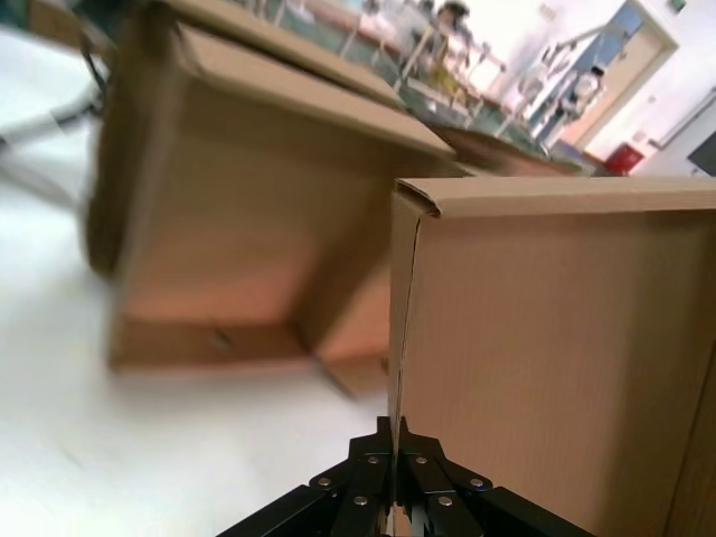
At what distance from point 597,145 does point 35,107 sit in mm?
9131

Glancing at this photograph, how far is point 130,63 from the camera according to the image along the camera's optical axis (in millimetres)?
296

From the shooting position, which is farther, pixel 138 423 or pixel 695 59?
pixel 695 59

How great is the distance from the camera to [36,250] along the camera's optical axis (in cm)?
38.4

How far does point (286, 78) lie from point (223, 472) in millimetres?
279

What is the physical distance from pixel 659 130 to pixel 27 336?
1004.3 cm

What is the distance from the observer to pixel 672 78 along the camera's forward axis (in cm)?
731.6

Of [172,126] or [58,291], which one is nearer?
[172,126]

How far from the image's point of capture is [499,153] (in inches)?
16.00

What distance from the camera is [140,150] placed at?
338 millimetres

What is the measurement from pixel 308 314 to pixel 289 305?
22 millimetres

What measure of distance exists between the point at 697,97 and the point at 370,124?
1003.6 cm

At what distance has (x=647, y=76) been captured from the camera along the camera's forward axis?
7221 millimetres

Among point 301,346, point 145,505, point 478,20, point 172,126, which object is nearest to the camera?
point 172,126

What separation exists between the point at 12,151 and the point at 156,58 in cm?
26.7

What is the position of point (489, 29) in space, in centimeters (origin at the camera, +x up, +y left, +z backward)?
(324.4, -173.1, -583.3)

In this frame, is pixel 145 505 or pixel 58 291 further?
pixel 58 291

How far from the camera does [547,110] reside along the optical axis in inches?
240.22

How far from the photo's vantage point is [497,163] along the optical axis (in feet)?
1.344

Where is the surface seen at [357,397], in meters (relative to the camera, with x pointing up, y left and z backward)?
(-0.129, 0.003, -0.446)

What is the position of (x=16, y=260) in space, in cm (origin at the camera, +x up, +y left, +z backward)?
(0.9, 29.3, -36.8)

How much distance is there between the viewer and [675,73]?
7233mm

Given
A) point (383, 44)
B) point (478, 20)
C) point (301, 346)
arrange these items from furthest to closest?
point (478, 20)
point (383, 44)
point (301, 346)
